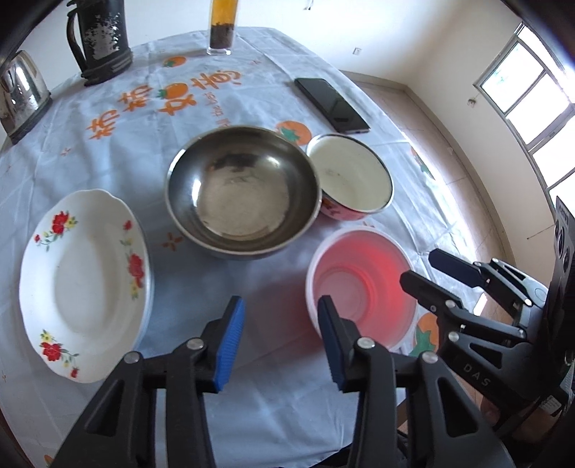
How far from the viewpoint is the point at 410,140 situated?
1775 millimetres

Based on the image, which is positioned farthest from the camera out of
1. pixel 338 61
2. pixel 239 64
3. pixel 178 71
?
pixel 338 61

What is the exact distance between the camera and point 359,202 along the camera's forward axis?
10.15 inches

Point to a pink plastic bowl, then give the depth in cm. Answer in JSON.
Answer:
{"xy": [359, 284], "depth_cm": 22.2}

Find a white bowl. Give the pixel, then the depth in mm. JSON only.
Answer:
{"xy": [350, 176], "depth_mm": 269}

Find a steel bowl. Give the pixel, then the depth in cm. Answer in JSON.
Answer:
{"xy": [244, 191], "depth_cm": 20.3}

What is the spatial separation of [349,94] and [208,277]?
17.08 inches

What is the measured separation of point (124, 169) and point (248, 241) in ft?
0.62

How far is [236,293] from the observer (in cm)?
19.6

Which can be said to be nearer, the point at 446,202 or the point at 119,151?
the point at 119,151

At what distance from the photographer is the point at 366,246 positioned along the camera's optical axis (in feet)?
0.65

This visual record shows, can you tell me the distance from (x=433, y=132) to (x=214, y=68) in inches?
116.56

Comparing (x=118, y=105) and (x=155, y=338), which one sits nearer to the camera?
(x=155, y=338)

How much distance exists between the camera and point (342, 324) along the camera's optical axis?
0.09 metres

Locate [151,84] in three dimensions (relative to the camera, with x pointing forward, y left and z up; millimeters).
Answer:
(270, 241, 299)

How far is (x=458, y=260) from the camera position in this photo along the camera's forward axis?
0.14m

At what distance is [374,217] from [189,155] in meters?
0.23

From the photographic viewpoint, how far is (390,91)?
214.6 centimetres

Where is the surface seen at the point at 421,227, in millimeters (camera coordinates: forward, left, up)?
(279, -209, 27)

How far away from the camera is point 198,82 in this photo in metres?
0.29
